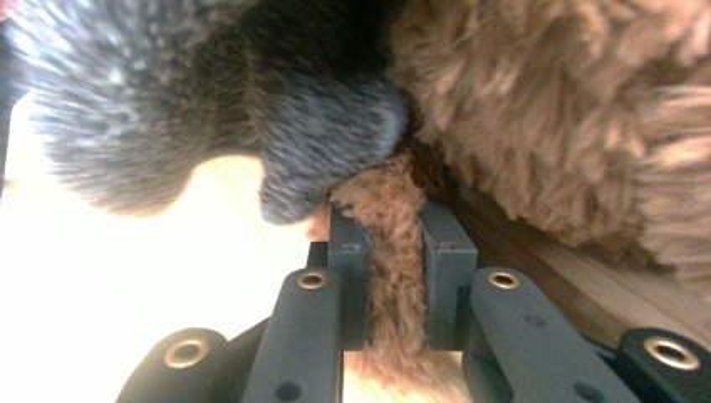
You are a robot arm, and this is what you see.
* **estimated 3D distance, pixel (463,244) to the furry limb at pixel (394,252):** 1.6 cm
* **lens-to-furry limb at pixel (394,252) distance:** 8.7 cm
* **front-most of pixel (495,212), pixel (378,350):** Pixel (378,350)
